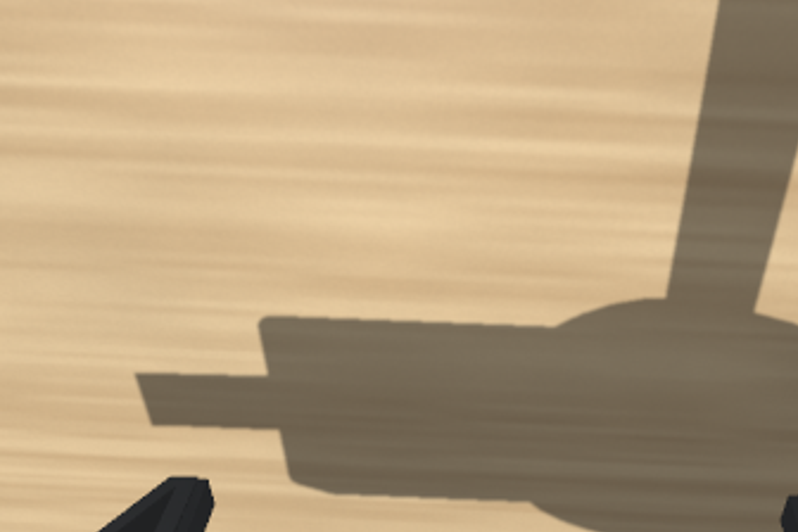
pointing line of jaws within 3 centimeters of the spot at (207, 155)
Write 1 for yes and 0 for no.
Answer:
0
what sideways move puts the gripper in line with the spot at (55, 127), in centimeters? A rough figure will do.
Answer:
6 centimeters to the left, approximately.
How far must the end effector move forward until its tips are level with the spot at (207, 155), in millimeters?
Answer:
25 millimeters in the pointing direction.
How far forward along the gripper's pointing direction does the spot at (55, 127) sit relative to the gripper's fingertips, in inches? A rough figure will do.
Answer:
1 inch in the pointing direction.
